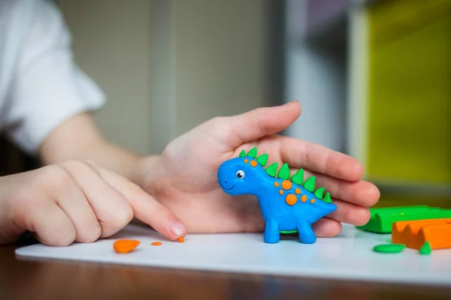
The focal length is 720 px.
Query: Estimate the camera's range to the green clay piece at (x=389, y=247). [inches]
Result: 16.7 inches
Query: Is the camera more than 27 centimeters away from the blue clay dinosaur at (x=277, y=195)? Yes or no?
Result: yes
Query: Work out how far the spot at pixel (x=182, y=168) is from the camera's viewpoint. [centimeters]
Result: 50.3 centimeters
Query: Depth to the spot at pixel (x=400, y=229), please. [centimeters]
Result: 45.2 centimeters
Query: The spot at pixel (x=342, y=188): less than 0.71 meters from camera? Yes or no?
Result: yes
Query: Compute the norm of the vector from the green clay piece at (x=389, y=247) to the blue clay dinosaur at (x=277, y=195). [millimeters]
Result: 82 millimeters
